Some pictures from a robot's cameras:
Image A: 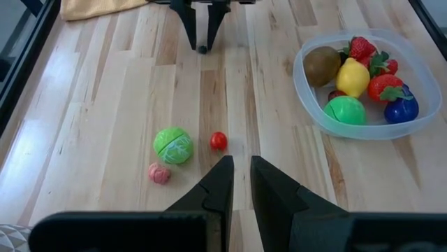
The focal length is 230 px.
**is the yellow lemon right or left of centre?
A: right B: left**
A

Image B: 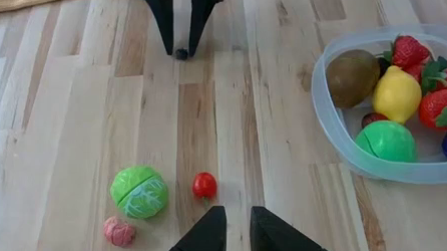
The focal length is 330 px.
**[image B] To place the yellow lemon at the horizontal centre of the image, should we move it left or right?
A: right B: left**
B

